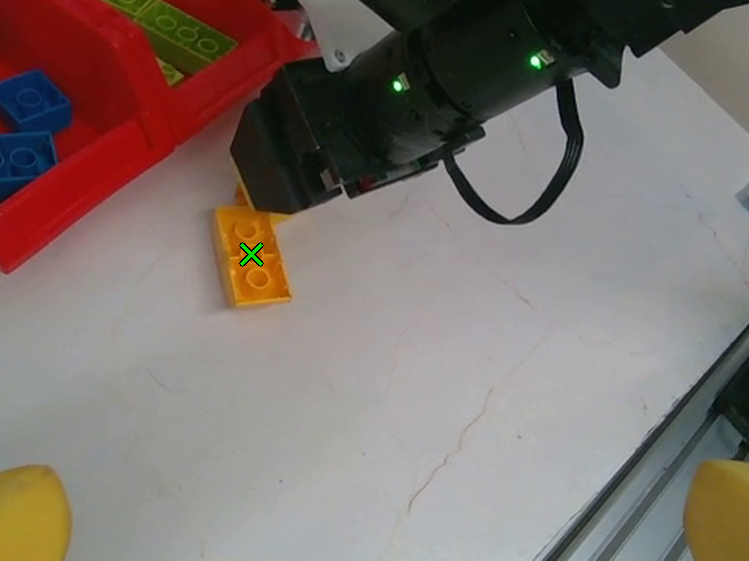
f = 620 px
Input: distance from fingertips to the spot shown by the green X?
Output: approximately 267 millimeters
